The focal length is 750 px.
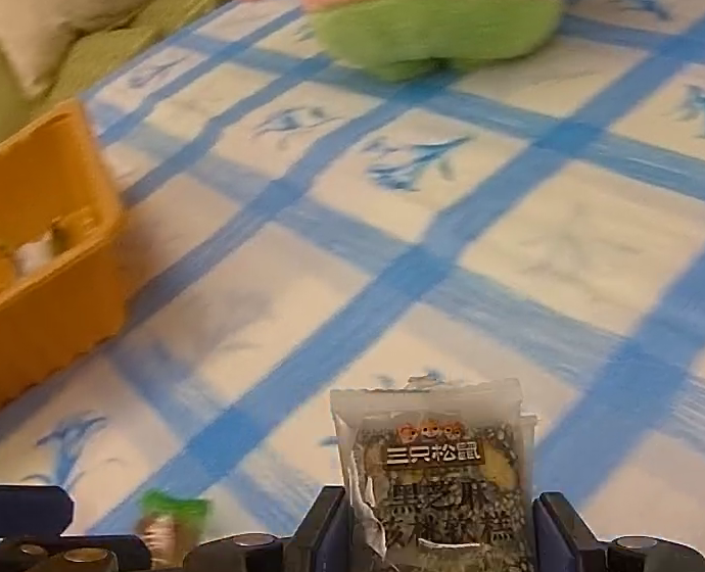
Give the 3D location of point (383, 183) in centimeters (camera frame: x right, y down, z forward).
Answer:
(1.6, -5.3, 39.7)

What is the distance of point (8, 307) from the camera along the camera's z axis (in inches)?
13.15

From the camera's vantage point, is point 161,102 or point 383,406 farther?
point 161,102

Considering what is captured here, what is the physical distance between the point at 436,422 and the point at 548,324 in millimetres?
156

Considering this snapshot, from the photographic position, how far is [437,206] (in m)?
0.366

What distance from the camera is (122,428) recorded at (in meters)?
0.333

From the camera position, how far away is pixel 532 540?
12.9 cm

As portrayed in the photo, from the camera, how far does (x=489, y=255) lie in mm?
328

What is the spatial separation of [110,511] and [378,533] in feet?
0.665

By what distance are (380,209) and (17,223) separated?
0.896 feet

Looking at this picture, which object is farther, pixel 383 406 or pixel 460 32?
pixel 460 32

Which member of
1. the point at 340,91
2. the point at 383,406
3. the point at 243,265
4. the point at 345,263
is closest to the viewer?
the point at 383,406

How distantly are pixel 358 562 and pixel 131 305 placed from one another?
0.300 m

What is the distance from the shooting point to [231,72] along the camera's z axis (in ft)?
1.957

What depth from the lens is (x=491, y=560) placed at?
12.8 cm

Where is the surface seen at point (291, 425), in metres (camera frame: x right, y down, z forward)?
(-0.024, 0.055, 0.299)

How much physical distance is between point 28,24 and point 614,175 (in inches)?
44.95

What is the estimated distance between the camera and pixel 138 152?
54.6cm

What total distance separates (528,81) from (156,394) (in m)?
0.272

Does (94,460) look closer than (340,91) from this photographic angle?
Yes

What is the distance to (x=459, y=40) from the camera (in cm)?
42.7

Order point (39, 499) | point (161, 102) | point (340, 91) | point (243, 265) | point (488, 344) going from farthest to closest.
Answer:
point (161, 102), point (340, 91), point (243, 265), point (488, 344), point (39, 499)

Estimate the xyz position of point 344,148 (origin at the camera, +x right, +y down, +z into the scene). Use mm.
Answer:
(-5, -78, 433)
